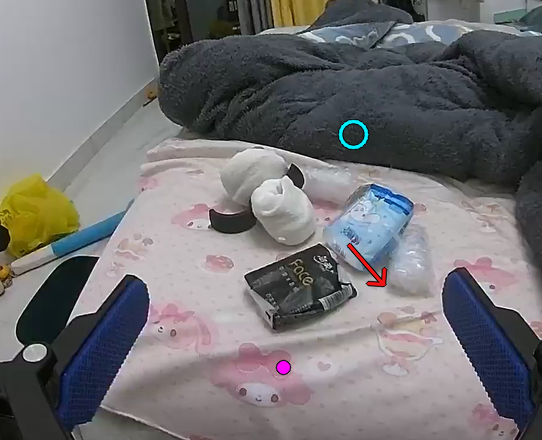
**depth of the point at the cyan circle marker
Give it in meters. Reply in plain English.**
Roughly 0.431 meters from the viewpoint.

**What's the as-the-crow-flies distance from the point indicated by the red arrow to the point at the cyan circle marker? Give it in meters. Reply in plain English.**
Close to 0.213 meters.

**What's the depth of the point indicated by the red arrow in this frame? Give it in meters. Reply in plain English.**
About 0.291 meters from the camera.

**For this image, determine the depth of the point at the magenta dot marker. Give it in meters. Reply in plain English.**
It's roughly 0.249 meters from the lens.

